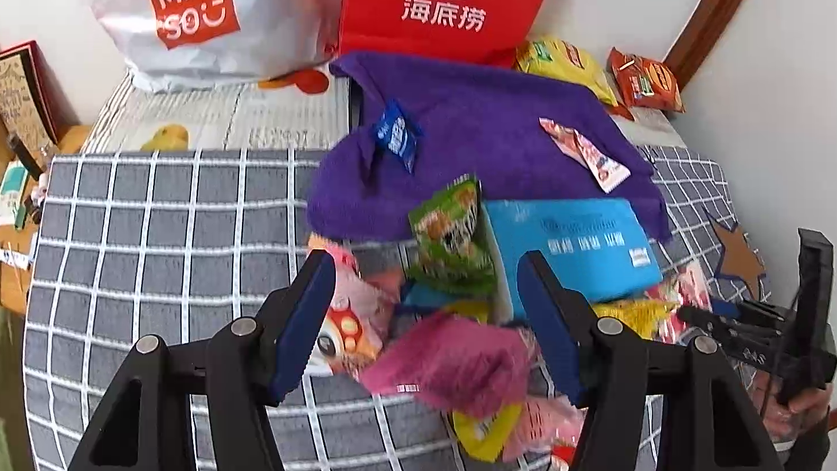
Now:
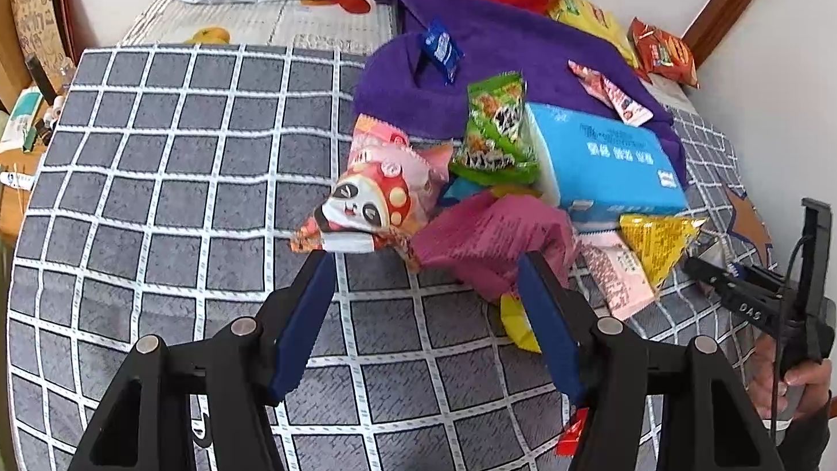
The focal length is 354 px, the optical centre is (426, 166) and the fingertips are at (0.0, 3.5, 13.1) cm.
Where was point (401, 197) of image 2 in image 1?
[353, 326]
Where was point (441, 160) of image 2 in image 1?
[391, 282]
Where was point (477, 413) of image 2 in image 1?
out of view
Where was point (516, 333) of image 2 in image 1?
[468, 442]
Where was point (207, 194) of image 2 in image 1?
[181, 316]
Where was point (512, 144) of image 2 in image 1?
[463, 261]
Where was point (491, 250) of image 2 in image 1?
[436, 382]
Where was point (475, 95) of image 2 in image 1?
[418, 220]
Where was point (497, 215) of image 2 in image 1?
[443, 347]
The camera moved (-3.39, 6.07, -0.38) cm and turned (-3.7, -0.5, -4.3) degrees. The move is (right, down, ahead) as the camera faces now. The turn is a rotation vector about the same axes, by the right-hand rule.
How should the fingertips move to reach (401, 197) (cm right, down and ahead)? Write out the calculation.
Same point in image 1: (353, 326)
Lens distortion: too large to triangulate
Depth by eye ≈ 19.6 cm
Right of the camera = (x − centre x) × depth ÷ focal length = (401 − 426) × 19.6 ÷ 354 = -1.4 cm
Down from the camera = (y − centre y) × depth ÷ focal length = (197 − 166) × 19.6 ÷ 354 = 1.7 cm
Offset = (right, down, depth) − fingertips = (-1.4, 1.7, 19.6) − (0.0, 3.5, 13.1) = (-1.4, -1.8, 6.5) cm
Between the fingers? no
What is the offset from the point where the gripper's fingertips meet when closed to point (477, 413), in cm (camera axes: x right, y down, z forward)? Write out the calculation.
Same point in image 1: out of view, so can't triangulate
Depth by eye ≈ 15.8 cm
Right of the camera ≈ 2.8 cm
Down from the camera ≈ 13.6 cm
Offset = (right, down, depth) − fingertips = (2.8, 13.6, 15.8) − (0.0, 3.5, 13.1) = (2.8, 10.1, 2.7) cm
Between the fingers? no
